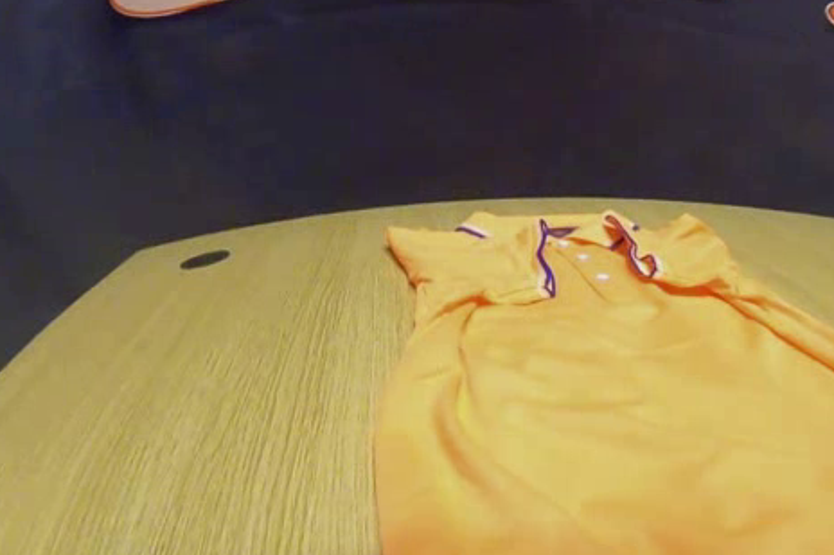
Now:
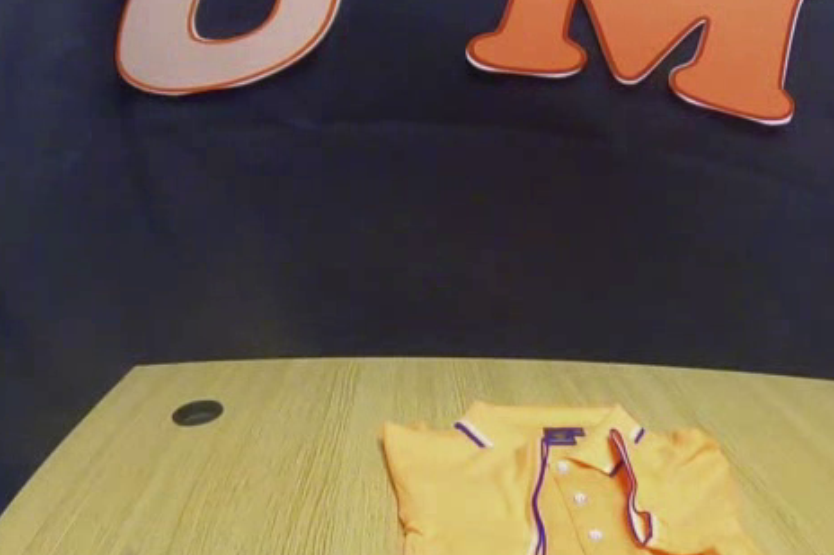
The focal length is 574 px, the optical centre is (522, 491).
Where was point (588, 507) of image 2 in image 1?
[592, 262]
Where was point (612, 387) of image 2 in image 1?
[603, 208]
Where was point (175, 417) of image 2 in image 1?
[182, 265]
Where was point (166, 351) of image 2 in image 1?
[168, 234]
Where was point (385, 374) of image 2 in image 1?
[384, 217]
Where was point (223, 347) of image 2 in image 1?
[224, 221]
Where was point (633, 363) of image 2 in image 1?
[621, 197]
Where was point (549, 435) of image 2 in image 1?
[547, 228]
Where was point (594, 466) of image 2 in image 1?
[594, 242]
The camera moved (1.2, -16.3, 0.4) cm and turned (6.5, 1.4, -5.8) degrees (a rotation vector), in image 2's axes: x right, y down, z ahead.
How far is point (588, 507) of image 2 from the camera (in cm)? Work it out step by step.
Same point in image 1: (592, 262)
Lens distortion: too large to triangulate
Depth by eye ~ 44.3 cm
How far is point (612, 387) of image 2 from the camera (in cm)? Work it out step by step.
Same point in image 1: (603, 208)
Lens distortion: too large to triangulate
Depth by eye ~ 65.5 cm
